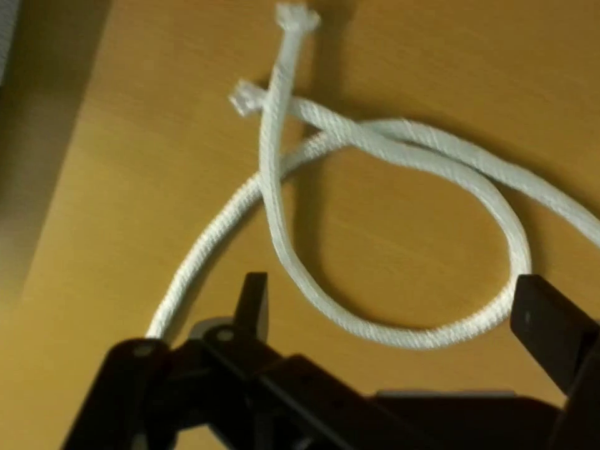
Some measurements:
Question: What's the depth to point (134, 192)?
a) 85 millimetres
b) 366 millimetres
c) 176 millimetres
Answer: b

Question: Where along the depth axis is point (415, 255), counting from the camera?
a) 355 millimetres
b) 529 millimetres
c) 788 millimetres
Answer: a

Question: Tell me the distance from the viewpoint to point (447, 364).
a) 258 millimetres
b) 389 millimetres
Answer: b

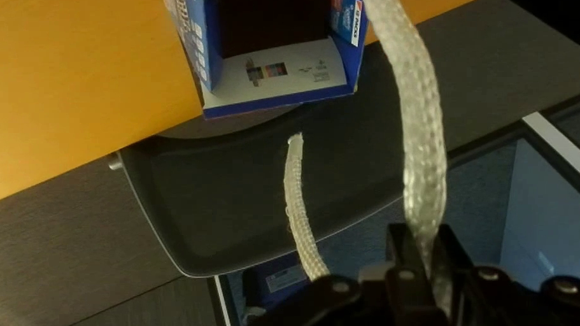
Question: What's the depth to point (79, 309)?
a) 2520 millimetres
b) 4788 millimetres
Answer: a

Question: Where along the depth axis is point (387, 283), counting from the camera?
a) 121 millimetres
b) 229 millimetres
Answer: a

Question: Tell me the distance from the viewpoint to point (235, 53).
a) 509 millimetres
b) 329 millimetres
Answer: a

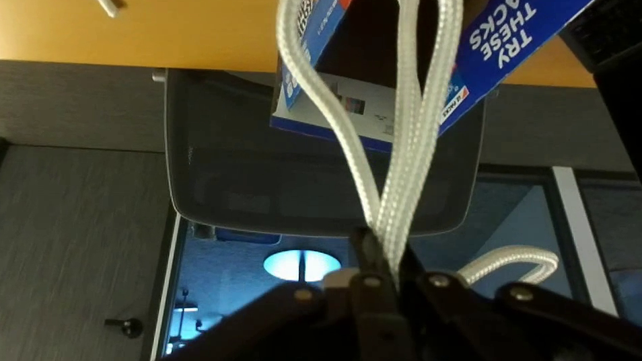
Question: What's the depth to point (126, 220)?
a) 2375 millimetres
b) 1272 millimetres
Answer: a

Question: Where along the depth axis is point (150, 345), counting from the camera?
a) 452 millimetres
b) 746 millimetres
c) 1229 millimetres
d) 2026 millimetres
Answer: d

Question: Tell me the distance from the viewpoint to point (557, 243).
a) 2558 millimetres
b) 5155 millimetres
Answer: a

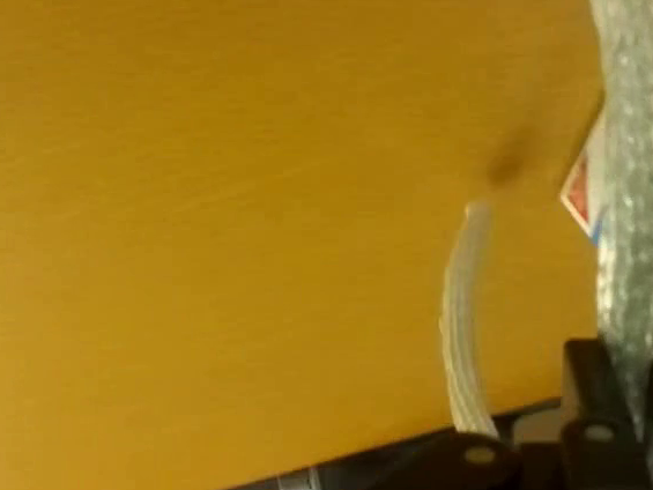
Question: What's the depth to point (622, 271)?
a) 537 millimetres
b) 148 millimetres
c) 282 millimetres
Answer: b

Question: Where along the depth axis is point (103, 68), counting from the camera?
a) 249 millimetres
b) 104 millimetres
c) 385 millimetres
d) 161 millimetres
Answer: c

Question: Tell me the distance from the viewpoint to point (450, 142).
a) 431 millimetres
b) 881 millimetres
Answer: a

